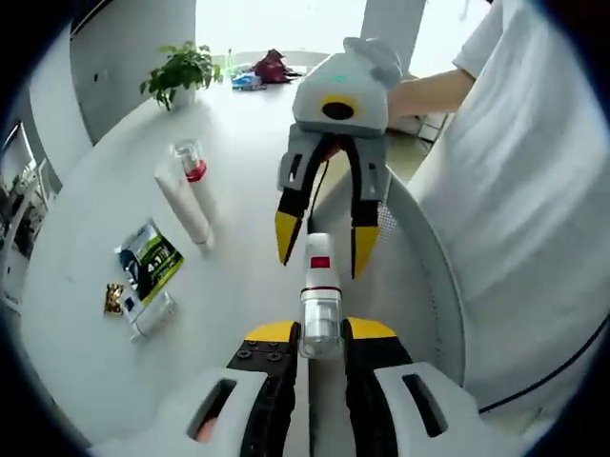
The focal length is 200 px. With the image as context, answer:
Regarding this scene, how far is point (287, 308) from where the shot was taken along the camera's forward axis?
278 mm

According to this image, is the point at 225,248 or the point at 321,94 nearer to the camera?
the point at 321,94

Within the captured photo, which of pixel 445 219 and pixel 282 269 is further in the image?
pixel 282 269

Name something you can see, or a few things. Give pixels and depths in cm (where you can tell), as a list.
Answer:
- green-and-black sachet [149,262]: 28.2 cm
- white shirt [534,190]
- slim white bottle [321,276]: 14.8 cm

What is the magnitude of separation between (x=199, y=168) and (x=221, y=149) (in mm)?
288

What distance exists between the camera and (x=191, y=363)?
0.679 feet

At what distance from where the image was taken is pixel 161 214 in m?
0.347

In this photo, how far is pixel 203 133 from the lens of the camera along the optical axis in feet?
1.762

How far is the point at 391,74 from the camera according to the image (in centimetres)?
11.2

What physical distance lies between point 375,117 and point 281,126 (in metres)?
0.527

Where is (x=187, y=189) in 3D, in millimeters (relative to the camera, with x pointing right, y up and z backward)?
(-159, 50, -226)

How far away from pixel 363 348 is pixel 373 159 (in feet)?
0.496

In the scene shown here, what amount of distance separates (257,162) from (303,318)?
424mm

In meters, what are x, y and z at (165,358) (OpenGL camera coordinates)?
(-0.220, -0.200, -0.200)

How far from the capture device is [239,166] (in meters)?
0.448

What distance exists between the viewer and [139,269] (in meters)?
0.269

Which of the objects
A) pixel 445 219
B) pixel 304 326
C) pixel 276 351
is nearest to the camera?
pixel 276 351

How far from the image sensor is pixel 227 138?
1.708 ft
